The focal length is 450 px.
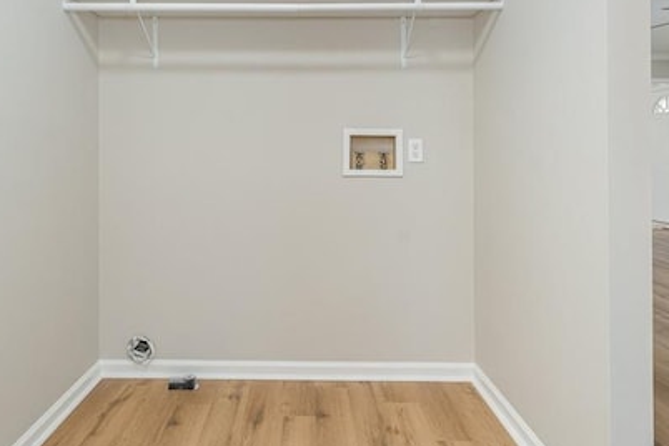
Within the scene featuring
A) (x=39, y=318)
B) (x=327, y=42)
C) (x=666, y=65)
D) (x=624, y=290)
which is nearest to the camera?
(x=624, y=290)

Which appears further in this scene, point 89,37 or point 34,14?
point 89,37

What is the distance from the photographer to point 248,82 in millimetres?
2241

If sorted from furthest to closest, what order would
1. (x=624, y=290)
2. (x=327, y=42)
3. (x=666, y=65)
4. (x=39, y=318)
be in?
(x=666, y=65) > (x=327, y=42) > (x=39, y=318) > (x=624, y=290)

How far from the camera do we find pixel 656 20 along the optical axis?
4.83m

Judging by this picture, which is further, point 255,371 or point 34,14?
point 255,371

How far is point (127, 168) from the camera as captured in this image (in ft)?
7.39

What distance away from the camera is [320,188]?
2.35 m

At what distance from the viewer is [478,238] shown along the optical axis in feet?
7.79

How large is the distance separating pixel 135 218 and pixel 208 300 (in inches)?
22.4

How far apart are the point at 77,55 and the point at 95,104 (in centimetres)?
27

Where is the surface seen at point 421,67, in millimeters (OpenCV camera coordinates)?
(439, -806, 2299)

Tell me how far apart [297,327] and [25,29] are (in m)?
1.82

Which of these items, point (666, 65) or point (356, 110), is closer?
point (356, 110)

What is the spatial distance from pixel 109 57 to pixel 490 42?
1.89 meters

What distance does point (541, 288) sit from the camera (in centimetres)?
177

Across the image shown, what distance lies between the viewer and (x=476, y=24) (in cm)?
225

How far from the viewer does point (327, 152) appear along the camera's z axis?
2.32 meters

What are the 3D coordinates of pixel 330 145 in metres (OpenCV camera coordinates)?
(-0.03, -0.41, 2.32)

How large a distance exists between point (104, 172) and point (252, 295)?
1.00 metres

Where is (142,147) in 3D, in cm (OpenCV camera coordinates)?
(-100, -40, 224)

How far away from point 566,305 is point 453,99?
117cm

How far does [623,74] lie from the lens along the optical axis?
4.33 feet
